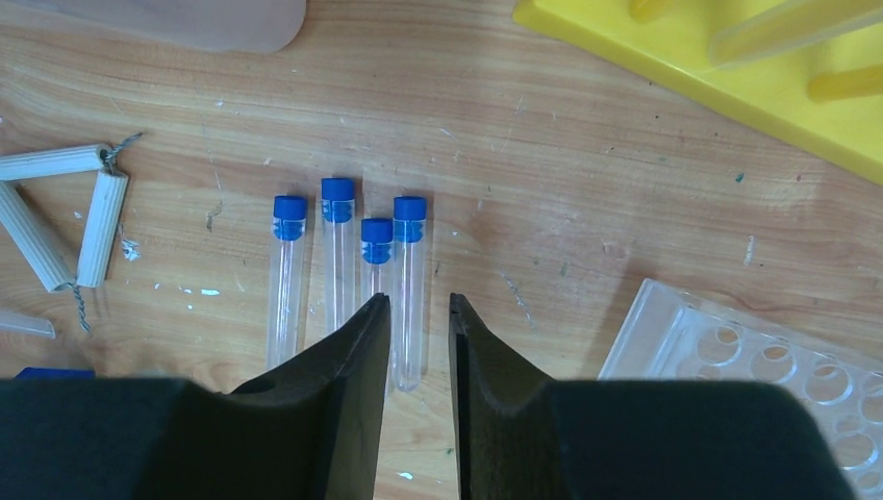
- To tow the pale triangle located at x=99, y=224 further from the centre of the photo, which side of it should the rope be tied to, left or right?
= left
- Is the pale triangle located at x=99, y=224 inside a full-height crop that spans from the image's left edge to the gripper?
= yes
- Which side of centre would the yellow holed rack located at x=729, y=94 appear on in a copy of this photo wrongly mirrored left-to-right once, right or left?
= left
